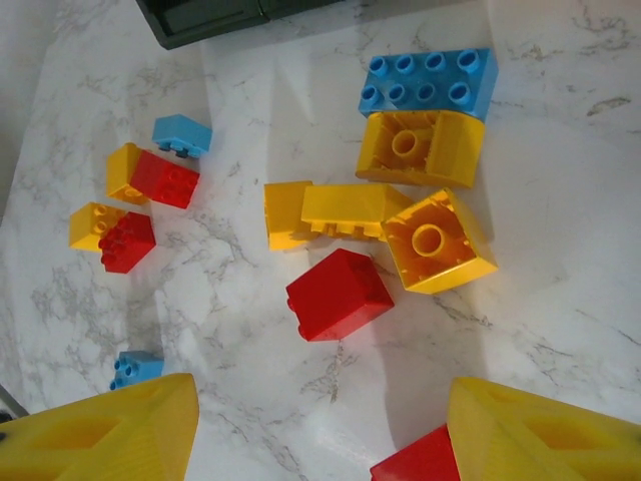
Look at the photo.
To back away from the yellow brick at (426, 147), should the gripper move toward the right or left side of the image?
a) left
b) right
a
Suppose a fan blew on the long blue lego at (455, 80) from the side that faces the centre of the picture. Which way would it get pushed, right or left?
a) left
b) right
b
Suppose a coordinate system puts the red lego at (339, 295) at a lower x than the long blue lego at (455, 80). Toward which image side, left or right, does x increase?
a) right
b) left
a
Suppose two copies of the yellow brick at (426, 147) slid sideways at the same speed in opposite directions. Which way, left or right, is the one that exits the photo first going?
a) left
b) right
b
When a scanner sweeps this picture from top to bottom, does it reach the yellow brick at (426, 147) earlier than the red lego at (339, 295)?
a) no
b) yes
b
